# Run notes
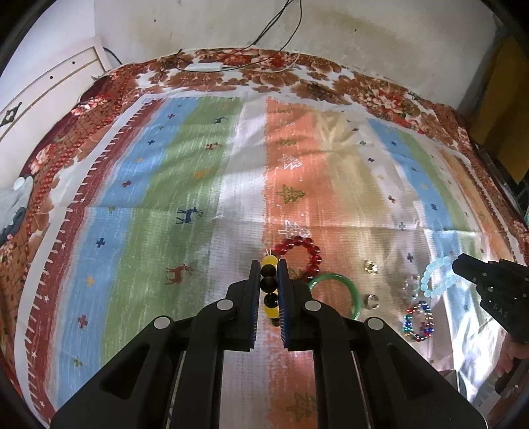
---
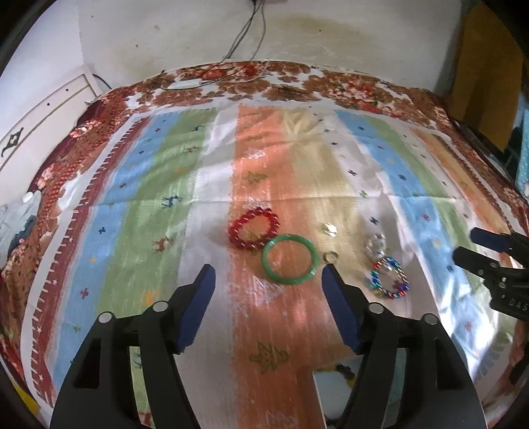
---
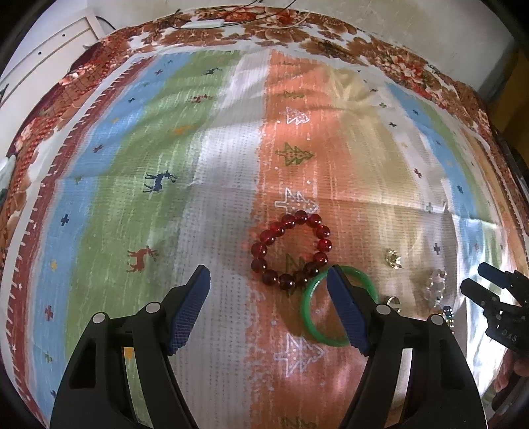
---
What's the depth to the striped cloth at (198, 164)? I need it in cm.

about 20.0 centimeters

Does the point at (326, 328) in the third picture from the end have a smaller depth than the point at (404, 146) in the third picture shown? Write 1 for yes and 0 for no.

1

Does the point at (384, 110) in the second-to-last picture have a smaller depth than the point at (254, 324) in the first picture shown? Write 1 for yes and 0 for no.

0

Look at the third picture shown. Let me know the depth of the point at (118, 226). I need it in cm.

about 16.1 centimeters

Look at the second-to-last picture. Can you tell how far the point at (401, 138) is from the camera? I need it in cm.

about 52.5 centimeters

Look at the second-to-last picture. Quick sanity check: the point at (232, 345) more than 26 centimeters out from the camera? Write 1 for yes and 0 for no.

0

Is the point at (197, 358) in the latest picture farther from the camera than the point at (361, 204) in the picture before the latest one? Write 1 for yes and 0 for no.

0

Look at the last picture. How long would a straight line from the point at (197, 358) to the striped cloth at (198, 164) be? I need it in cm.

about 18.3 centimeters

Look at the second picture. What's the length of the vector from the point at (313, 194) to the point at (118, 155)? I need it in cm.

about 47.8 centimeters

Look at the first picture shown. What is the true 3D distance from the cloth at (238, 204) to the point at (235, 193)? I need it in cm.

about 2.1 centimeters

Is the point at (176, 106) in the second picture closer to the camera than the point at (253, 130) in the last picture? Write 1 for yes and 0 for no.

0

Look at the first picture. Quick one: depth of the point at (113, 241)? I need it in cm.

about 21.9 centimeters

